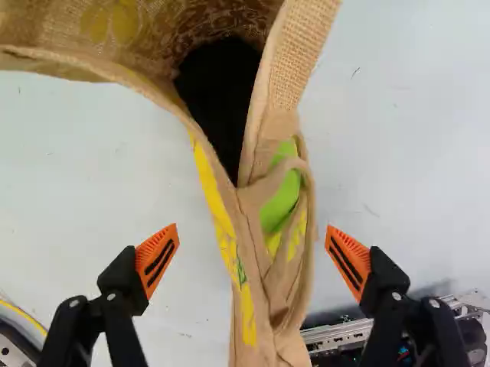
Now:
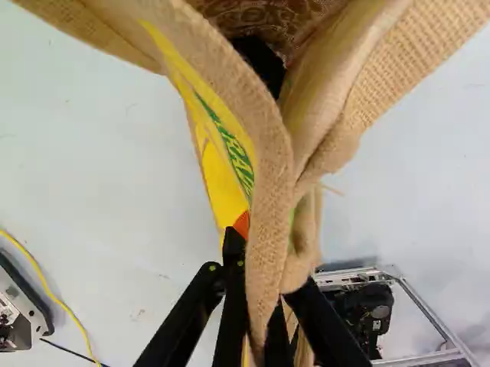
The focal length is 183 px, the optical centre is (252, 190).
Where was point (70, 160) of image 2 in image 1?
[62, 217]
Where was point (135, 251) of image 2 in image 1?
[150, 310]
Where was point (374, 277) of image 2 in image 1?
[457, 311]
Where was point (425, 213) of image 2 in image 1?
out of view
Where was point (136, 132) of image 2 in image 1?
[130, 175]
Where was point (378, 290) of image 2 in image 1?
[466, 329]
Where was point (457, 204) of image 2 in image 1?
out of view
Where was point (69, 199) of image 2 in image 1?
[68, 260]
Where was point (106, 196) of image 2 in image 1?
[108, 252]
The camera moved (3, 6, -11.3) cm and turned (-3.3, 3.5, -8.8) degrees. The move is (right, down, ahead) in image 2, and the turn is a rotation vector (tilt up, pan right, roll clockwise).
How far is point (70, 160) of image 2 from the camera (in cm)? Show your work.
Match in image 1: (62, 217)
Lens distortion: too large to triangulate
Depth: about 55.1 cm
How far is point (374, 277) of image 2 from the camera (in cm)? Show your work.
Match in image 1: (457, 311)
Lens distortion: too large to triangulate
Depth: about 57.3 cm
